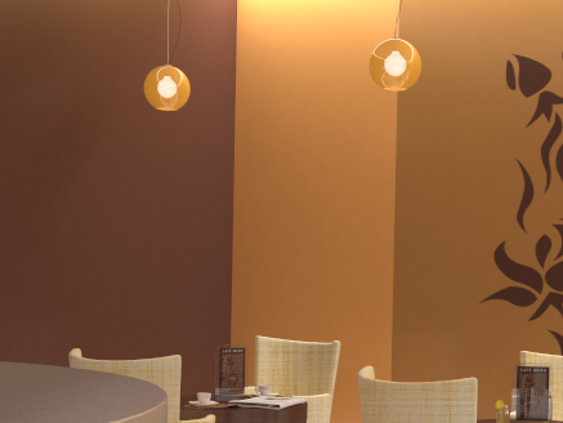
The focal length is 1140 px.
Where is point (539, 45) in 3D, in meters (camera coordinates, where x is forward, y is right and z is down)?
(7.41, 1.68, -1.08)

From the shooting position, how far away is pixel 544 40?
24.2ft

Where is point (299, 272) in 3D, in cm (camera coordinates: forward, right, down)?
(856, 14, 46)

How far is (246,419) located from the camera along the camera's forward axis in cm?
631

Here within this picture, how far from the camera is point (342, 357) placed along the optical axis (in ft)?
27.1

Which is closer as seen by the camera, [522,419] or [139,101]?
[522,419]

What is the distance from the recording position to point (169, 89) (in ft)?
24.8

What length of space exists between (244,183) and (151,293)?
1215mm

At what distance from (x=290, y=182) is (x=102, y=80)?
1576 mm

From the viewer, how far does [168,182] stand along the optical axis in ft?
27.8

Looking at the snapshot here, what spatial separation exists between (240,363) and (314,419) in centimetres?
72

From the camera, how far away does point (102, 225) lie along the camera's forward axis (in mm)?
7964

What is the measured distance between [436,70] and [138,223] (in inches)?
92.3

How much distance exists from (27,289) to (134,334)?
1.02 metres

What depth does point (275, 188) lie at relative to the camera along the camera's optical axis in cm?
876

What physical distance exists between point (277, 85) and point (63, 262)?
7.24 feet

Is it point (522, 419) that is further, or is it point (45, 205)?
point (45, 205)

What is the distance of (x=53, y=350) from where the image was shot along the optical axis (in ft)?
24.9

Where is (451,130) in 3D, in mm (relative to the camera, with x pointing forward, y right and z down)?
(7793, 1161, -551)

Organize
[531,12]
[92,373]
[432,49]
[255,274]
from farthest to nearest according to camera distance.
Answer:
[255,274] > [432,49] > [531,12] > [92,373]

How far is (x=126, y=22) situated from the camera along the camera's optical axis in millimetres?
8200

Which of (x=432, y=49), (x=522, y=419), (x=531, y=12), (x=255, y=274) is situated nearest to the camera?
(x=522, y=419)

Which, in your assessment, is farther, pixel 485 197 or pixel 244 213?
pixel 244 213
